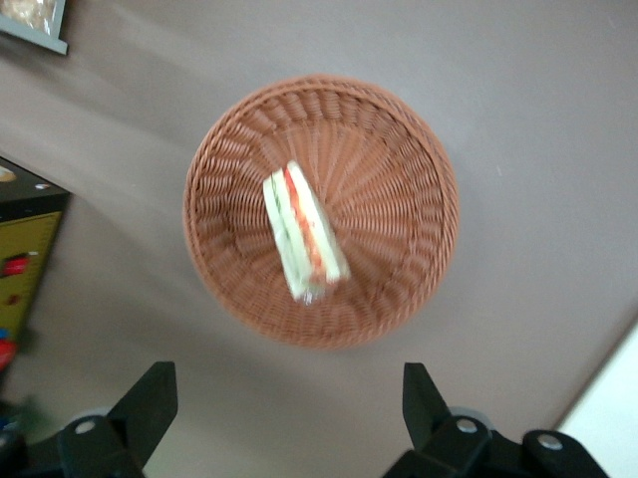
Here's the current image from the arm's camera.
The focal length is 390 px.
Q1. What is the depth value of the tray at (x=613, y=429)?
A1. 20 in

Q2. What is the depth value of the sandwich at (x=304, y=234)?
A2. 15 in

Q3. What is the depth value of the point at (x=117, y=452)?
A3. 3 in

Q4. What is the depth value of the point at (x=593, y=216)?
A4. 18 in

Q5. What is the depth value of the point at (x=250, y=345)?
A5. 20 in

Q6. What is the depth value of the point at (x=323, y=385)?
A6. 20 in

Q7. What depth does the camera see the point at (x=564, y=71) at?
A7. 16 in

